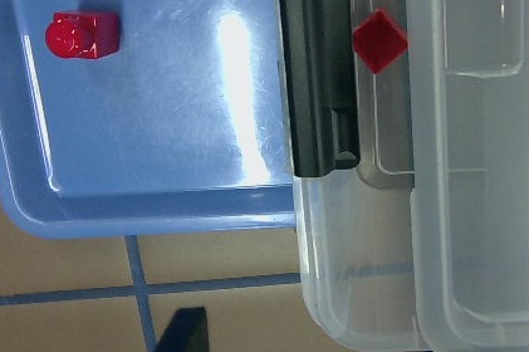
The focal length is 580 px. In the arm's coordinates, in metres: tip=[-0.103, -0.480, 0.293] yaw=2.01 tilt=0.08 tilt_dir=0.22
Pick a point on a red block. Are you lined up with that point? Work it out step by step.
Red block: pixel (380, 39)
Where the gripper would land: (363, 109)
Gap right in the picture ≈ 0.010 m
Gap up in the picture ≈ 0.057 m
Picture right, in the arm's axes = (cos(yaw), sin(yaw)) = (cos(2.01), sin(2.01)) = (-0.425, 0.905)
Picture up, in the arm's axes = (-sin(yaw), cos(yaw)) = (-0.905, -0.425)
Move = gap right × picture right + gap up × picture up = 0.010 × (-0.425, 0.905) + 0.057 × (-0.905, -0.425) = (-0.056, -0.015) m
Target = tip + move = (-0.103, -0.480) + (-0.056, -0.015) = (-0.159, -0.495) m
Distance to move = √((-0.056)² + (-0.015)²) = 0.058 m
Lined up (within 0.02 m)? 0.058 ≥ 0.02, so no
